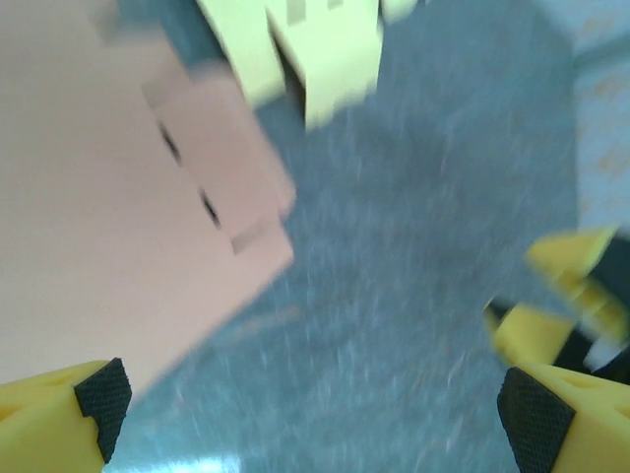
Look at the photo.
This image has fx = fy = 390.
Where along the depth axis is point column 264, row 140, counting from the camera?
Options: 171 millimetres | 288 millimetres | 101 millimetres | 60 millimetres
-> 288 millimetres
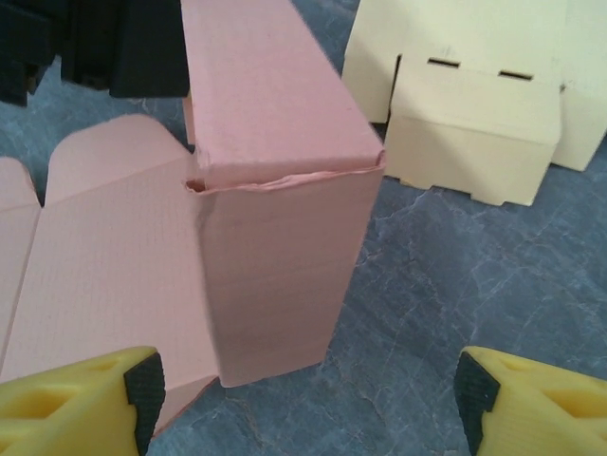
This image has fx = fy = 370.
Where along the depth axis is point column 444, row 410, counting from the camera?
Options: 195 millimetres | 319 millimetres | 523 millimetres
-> 195 millimetres
